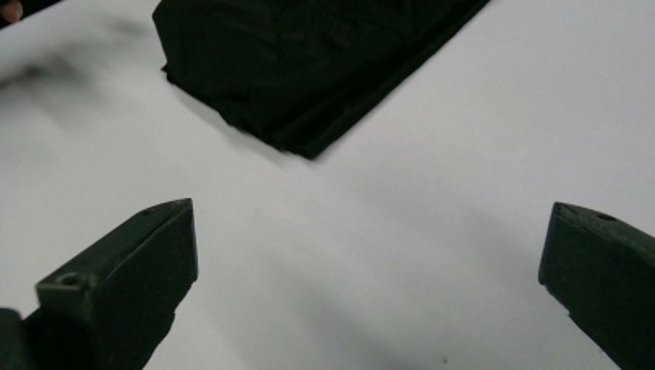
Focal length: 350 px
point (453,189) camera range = 16.0 cm
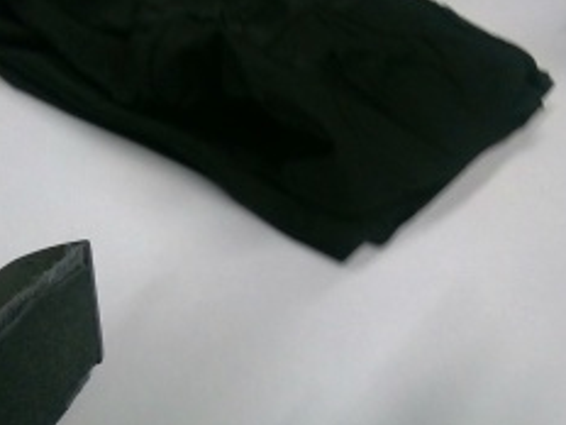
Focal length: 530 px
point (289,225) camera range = 19.2 cm
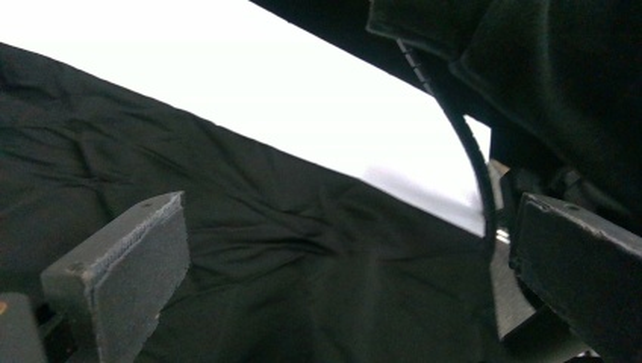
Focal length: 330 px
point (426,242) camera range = 22.3 cm
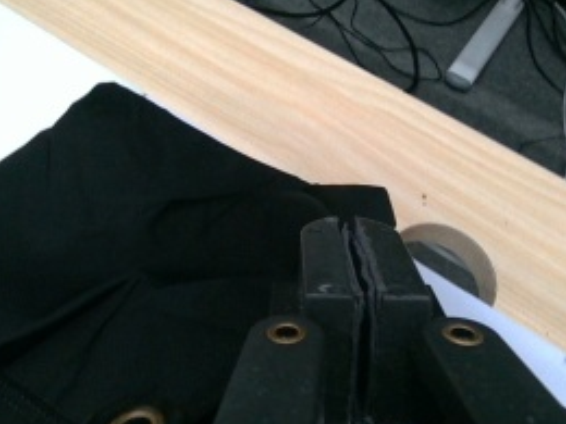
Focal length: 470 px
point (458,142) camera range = 23.9 cm
